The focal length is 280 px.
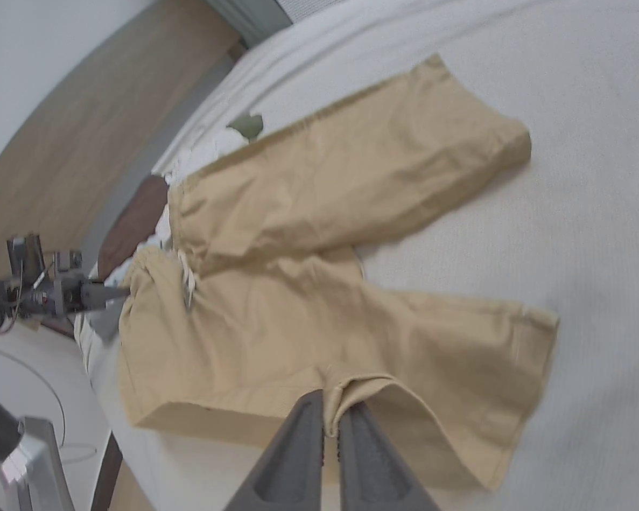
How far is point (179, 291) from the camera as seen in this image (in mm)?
317

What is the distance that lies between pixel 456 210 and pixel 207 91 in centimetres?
125.0

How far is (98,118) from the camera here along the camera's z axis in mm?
762

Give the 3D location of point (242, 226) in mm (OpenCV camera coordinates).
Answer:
(-94, -35, 336)

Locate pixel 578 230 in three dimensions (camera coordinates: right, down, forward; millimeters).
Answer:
(172, -15, 143)

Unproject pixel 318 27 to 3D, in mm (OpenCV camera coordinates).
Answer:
(-9, -741, 750)

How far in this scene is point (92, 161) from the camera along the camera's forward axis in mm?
771

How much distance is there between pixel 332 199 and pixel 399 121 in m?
0.141

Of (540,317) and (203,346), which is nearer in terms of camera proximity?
(540,317)

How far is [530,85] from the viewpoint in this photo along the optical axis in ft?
0.701

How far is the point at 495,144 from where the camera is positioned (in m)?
0.180

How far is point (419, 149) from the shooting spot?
25.3 centimetres

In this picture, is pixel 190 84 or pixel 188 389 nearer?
pixel 188 389

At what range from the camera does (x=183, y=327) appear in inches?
11.41

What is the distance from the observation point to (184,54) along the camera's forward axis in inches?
37.53

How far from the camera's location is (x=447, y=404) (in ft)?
0.432

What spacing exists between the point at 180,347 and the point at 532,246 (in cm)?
33.6

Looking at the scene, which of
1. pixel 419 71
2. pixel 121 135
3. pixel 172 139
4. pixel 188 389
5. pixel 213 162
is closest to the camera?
pixel 188 389

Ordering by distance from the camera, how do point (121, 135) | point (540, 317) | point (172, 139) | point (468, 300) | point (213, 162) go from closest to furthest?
1. point (540, 317)
2. point (468, 300)
3. point (213, 162)
4. point (121, 135)
5. point (172, 139)

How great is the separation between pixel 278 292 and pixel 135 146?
3.234 ft

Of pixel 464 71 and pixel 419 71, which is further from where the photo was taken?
pixel 419 71

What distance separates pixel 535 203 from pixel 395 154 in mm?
143

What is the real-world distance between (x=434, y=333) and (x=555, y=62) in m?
0.326
